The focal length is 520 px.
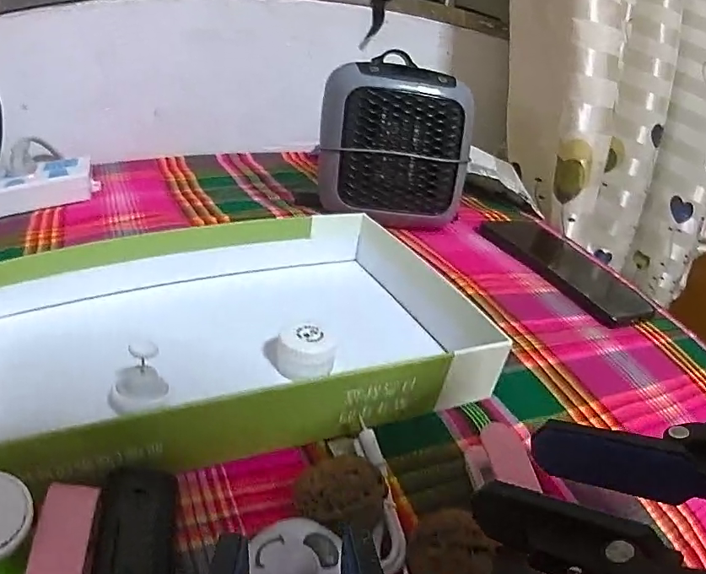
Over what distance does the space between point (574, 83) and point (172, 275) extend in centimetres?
44.7

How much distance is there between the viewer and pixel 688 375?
1.045 ft

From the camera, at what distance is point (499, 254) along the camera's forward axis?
1.403ft

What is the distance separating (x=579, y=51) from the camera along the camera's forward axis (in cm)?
47.2

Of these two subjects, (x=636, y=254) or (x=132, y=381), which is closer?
(x=132, y=381)

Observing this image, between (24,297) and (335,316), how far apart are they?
0.178 metres

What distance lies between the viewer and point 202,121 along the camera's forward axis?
0.565 m

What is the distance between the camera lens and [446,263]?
385mm

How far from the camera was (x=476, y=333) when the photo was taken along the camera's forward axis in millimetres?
256

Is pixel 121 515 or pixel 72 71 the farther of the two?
pixel 72 71

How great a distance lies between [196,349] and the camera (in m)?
0.248

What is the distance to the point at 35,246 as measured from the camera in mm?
337

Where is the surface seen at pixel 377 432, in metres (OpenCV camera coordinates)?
(0.011, 0.062, 0.217)

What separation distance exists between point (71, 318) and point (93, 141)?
0.343 meters

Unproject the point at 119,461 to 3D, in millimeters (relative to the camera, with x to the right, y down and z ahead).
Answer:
(-81, 58, 160)

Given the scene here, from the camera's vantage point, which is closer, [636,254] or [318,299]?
[318,299]

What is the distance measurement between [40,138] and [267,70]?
26.5 cm

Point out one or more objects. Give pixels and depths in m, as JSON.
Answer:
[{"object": "black phone", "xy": [567, 268], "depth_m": 0.408}, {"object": "pink case", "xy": [61, 551], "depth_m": 0.119}, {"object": "white hook", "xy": [141, 382], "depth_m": 0.195}, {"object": "grey fan heater", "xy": [398, 142], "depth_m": 0.397}, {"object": "black block", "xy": [132, 543], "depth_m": 0.130}, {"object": "white cap", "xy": [303, 353], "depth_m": 0.230}]
